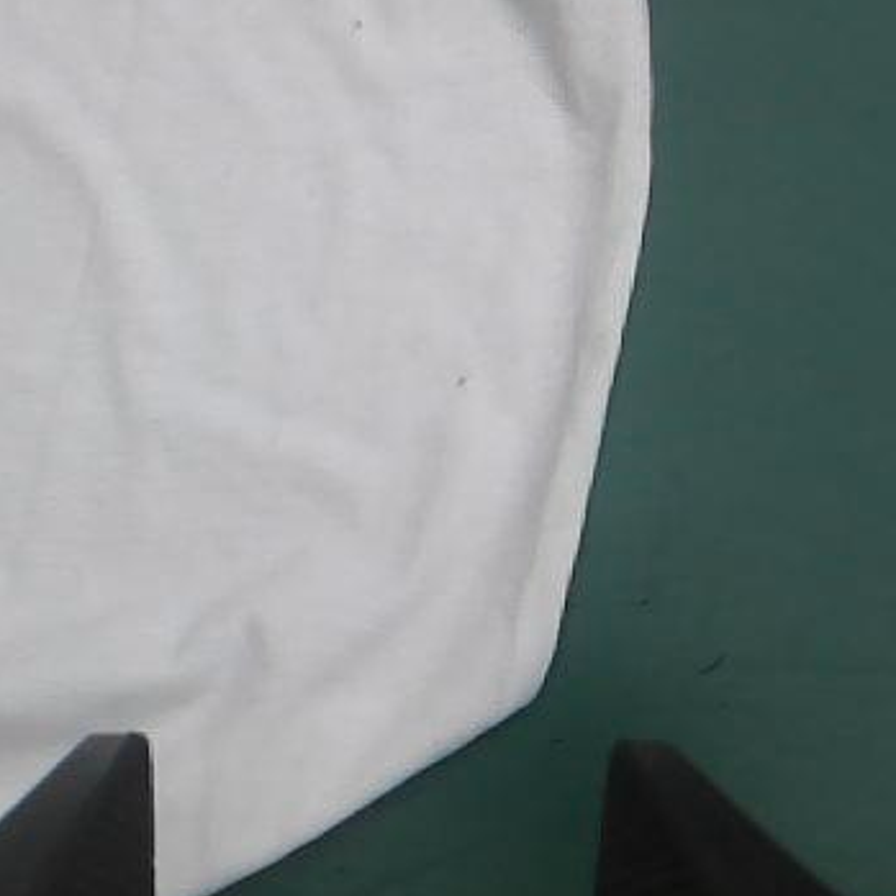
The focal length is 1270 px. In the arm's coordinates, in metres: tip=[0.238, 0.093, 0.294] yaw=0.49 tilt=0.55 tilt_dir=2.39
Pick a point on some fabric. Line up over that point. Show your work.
Fabric: at (75, 335)
Spot straight below the gripper: (521, 744)
Gap right in the picture ~ -0.126 m
Gap up in the picture ~ 0.112 m
Picture right, in the arm's axes = (cos(yaw), sin(yaw)) = (cos(0.49), sin(0.49)) = (0.882, 0.471)
Picture up, in the arm's axes = (-sin(yaw), cos(yaw)) = (-0.471, 0.882)
Move = gap right * picture right + gap up * picture up = -0.126 * (0.882, 0.471) + 0.112 * (-0.471, 0.882) = (-0.164, 0.039) m
New position = tip + move = (0.238, 0.093) + (-0.164, 0.039) = (0.074, 0.132) m
Length of the move = sqrt((-0.164)**2 + 0.039**2) = 0.169 m
Lined up to begin with (within 0.02 m)? 0.169 >= 0.02, so no
